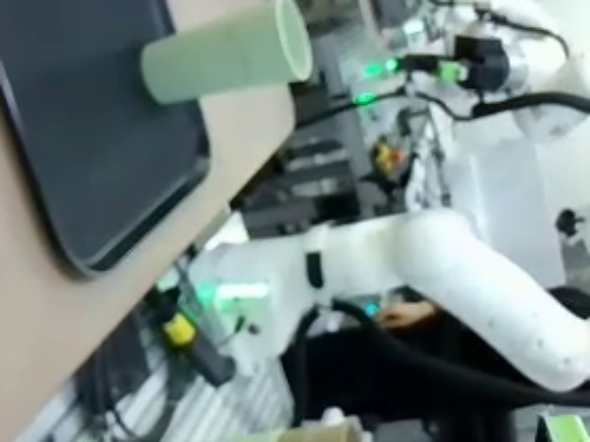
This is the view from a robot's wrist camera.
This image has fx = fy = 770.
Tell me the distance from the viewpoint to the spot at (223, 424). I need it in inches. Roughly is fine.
44 inches
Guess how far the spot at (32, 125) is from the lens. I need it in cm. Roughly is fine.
58 centimetres
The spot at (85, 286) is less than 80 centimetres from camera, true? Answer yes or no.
yes
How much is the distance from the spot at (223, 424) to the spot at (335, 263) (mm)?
293 millimetres
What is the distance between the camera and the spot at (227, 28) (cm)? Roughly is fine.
73 centimetres
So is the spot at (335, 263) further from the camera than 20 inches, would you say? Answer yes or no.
yes
